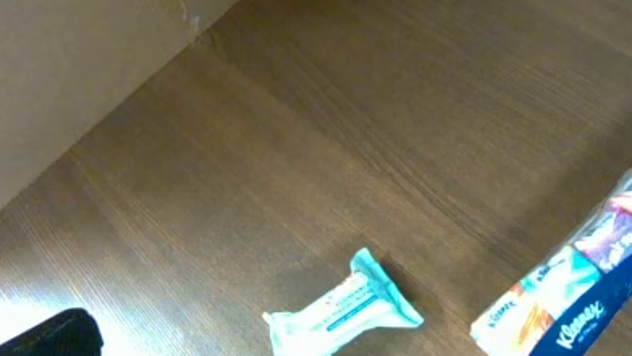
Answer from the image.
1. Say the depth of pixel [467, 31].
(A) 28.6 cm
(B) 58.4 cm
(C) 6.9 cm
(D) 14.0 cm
B
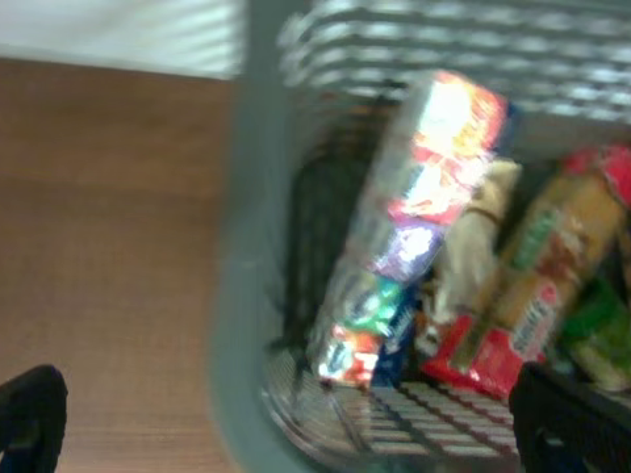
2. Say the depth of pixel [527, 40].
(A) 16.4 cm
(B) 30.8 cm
B
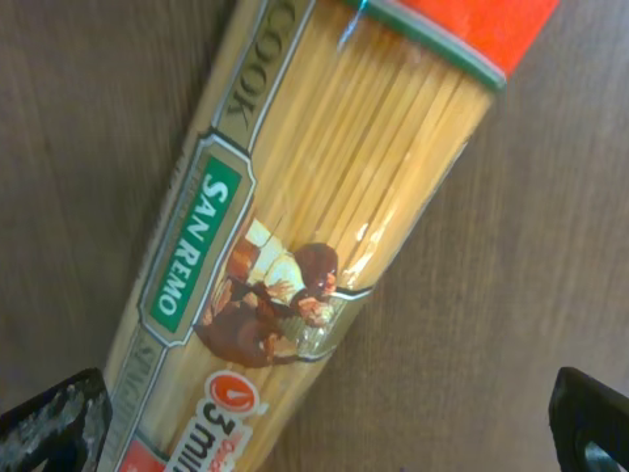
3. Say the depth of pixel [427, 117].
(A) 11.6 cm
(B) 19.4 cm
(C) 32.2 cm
A
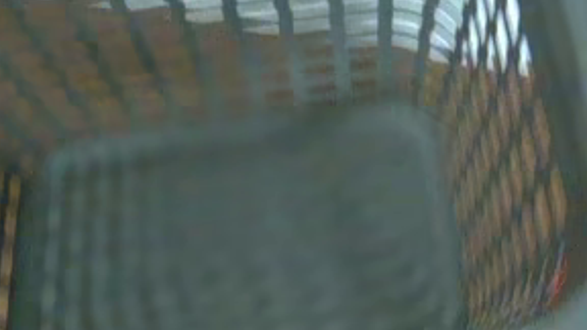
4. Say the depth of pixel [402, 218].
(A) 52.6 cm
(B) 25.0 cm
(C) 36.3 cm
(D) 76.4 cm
A
